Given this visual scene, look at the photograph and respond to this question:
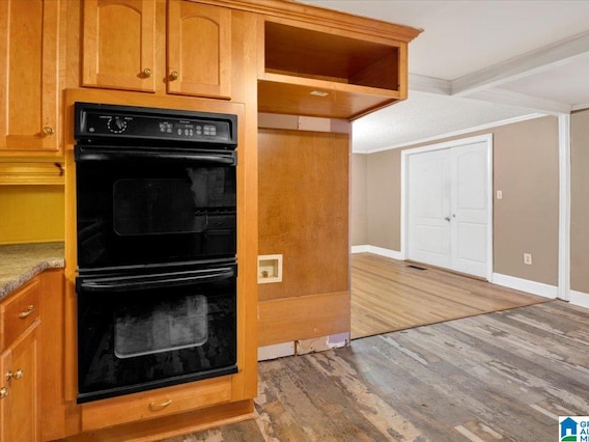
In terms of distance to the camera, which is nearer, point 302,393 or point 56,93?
point 56,93

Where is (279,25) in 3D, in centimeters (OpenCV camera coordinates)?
(-8, -105, 194)

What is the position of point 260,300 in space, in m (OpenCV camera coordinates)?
(-0.24, 0.57, 2.57)

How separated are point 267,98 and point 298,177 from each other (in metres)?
0.67

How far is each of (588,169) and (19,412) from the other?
5.06 metres

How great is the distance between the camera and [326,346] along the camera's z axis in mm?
2821

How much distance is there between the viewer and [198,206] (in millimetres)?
1723

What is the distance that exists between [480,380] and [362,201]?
555cm

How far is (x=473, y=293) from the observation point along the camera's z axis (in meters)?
4.51

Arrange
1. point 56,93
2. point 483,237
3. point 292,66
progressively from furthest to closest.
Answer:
point 483,237 → point 292,66 → point 56,93

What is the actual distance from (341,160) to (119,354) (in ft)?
6.44

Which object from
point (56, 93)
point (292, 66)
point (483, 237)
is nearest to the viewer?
point (56, 93)

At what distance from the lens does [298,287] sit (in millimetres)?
2684

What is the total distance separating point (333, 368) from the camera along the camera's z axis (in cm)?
253

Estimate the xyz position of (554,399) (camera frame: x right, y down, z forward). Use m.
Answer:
(1.52, 1.05, 2.11)

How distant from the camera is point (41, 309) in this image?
62.0 inches

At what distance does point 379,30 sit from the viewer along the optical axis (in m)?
2.10

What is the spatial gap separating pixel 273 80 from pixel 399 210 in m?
5.43

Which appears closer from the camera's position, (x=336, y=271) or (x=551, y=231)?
(x=336, y=271)

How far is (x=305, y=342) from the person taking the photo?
9.05 ft

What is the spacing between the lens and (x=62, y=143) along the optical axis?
158 cm

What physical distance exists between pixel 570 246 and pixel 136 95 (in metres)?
4.60

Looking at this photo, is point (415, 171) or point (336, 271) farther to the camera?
point (415, 171)
